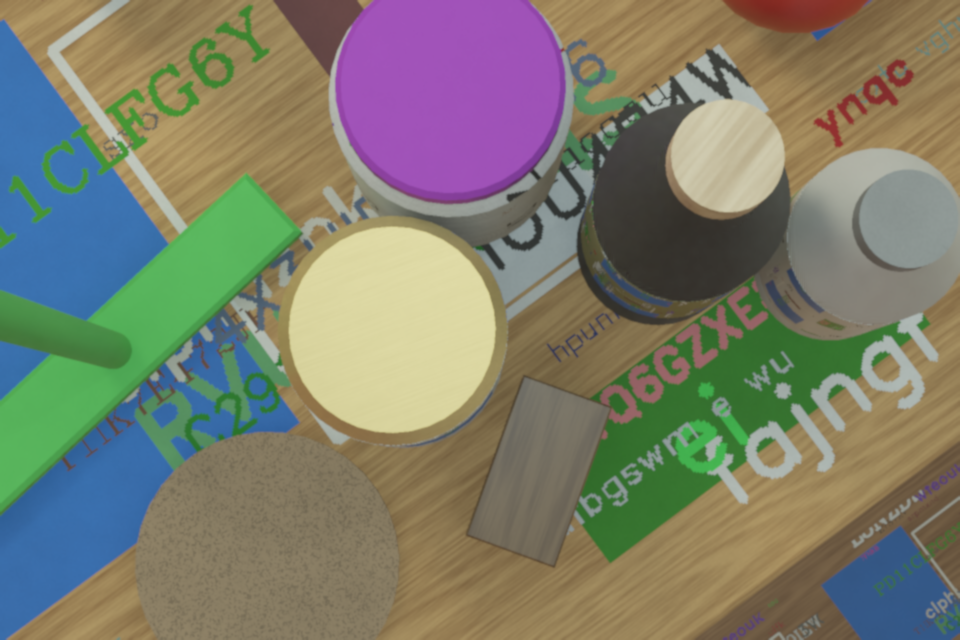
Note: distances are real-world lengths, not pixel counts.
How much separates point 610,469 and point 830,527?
8.4 centimetres

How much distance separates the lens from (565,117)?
0.688 m

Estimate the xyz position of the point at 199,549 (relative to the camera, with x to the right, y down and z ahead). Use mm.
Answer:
(-103, 84, 785)

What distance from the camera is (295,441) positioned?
78.7cm

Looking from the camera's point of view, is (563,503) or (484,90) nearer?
(484,90)

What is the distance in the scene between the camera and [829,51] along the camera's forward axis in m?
0.801

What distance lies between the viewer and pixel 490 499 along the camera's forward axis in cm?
74.6

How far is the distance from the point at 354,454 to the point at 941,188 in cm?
25.2

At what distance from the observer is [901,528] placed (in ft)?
5.448

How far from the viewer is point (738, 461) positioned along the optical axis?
79.1cm

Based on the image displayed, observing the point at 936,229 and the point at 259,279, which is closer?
the point at 936,229

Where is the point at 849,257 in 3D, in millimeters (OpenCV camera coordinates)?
(115, -20, 669)

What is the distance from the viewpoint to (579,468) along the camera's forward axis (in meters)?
0.747

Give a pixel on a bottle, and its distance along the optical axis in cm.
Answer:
(864,246), 65.0 cm

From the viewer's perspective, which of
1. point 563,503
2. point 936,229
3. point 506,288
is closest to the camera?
point 936,229

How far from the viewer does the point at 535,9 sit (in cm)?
67.4

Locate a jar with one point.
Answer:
(453, 111)

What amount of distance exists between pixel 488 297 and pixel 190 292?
0.147 meters

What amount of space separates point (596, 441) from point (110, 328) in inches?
7.22
